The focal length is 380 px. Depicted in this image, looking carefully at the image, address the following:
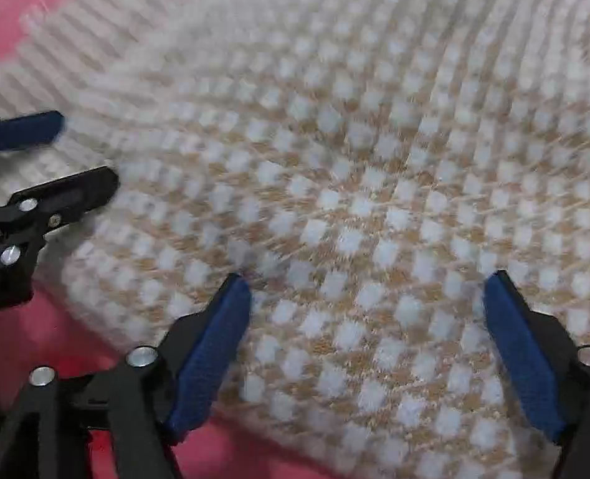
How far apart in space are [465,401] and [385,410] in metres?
0.024

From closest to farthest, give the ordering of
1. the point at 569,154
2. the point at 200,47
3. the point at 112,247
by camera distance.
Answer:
the point at 569,154 < the point at 112,247 < the point at 200,47

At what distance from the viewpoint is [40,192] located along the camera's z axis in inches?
5.32

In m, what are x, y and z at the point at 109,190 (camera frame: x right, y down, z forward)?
(-0.084, -0.019, 0.158)

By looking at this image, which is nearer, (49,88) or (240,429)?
(240,429)

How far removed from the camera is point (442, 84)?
13.6 cm

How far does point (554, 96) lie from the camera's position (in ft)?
0.395

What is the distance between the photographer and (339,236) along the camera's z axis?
12.7 centimetres

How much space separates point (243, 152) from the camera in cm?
14.7

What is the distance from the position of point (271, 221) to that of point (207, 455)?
0.091 meters

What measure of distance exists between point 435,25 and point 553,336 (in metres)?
0.137

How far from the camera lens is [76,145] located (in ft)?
0.591

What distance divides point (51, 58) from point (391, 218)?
235 mm

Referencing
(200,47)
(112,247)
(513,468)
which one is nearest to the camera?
(513,468)

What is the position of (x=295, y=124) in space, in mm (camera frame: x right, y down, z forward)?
(0, -45, 145)

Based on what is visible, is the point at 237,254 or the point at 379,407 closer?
the point at 379,407

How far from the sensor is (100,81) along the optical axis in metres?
0.190

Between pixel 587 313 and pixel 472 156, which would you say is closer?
pixel 587 313

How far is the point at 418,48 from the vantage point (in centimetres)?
14.1

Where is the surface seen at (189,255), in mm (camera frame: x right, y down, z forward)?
(-39, 7, 139)

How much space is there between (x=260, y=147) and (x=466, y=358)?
0.347 feet

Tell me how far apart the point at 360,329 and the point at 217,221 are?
63mm

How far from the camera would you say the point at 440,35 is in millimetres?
140
